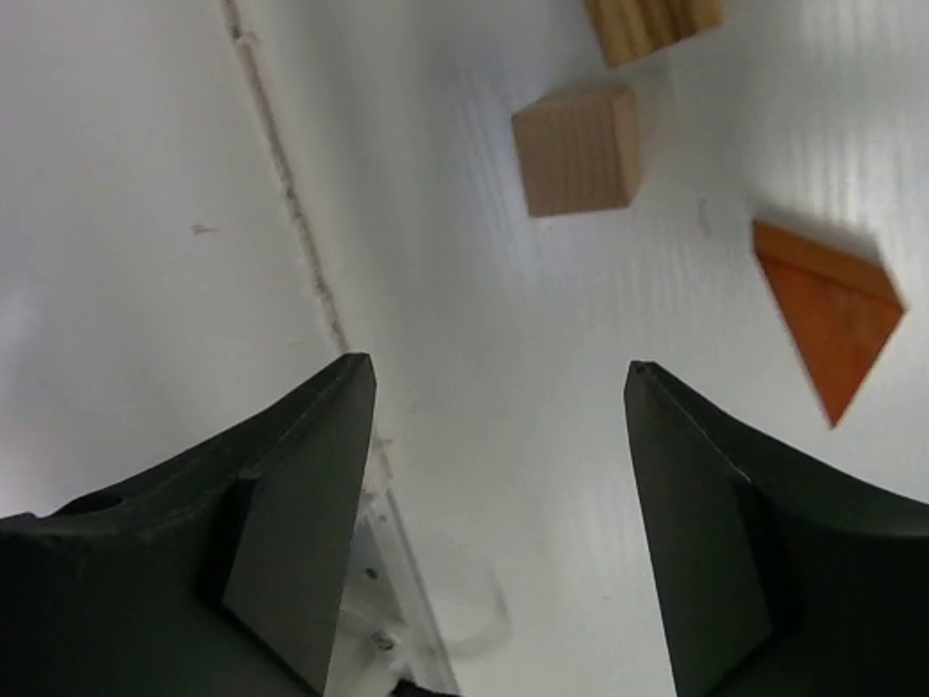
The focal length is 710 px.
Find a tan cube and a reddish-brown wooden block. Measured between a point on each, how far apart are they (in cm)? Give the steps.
Tan cube: pixel (577, 138), depth ≈ 18.6 cm
Reddish-brown wooden block: pixel (836, 299), depth ≈ 18.1 cm
Difference across the image ≈ 7.9 cm
Depth difference = 18.6 − 18.1 = 0.5 cm
Total distance = √(difference across the image² + depth difference²) = √(7.9² + 0.5²) = 7.9 cm
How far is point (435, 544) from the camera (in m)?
0.299
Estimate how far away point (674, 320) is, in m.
0.228
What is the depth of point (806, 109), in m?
0.193
